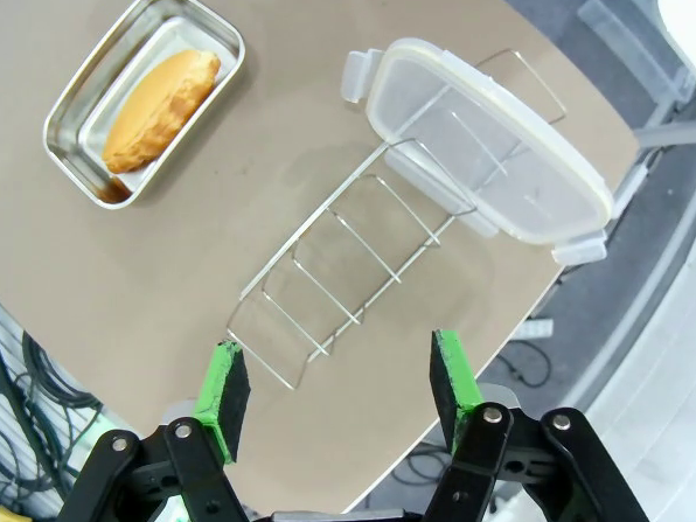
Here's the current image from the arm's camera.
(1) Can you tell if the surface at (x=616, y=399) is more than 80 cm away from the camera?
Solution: yes
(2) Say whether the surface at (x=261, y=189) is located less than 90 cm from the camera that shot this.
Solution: yes
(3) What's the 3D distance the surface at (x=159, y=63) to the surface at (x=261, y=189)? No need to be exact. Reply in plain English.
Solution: A string stretched from the surface at (x=159, y=63) to the surface at (x=261, y=189) would measure 18 cm.
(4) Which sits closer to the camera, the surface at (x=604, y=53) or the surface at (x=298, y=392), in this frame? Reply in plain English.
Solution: In the comparison between the surface at (x=604, y=53) and the surface at (x=298, y=392), the closer to the camera is the surface at (x=298, y=392).
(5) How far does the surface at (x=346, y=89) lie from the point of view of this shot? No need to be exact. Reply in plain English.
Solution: The surface at (x=346, y=89) is at a depth of 37 cm.
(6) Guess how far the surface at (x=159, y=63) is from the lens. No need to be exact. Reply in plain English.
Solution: From the viewpoint of this photo, the surface at (x=159, y=63) is 37 cm away.
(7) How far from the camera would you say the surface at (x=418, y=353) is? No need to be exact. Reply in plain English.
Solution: From the viewpoint of this photo, the surface at (x=418, y=353) is 39 cm away.
